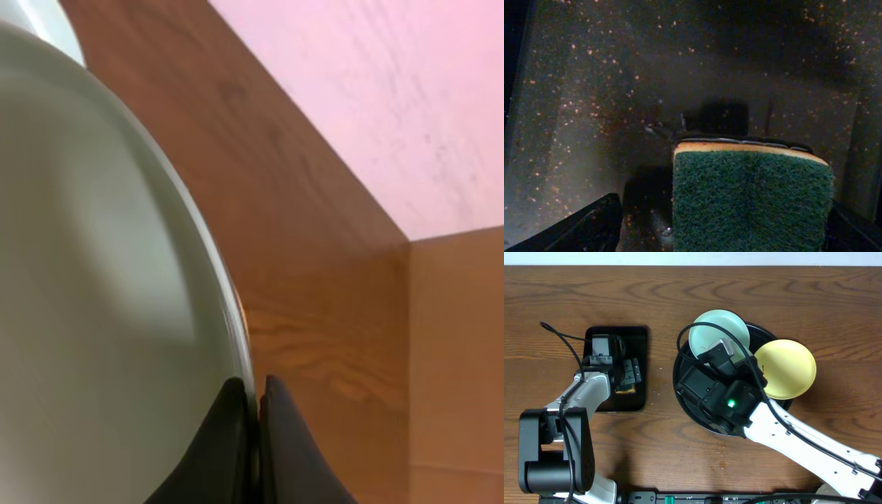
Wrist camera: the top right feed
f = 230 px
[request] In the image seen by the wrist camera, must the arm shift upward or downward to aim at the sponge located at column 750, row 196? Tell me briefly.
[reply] It's up.
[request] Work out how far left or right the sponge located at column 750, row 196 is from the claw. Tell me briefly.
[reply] 1.2cm to the right or so.
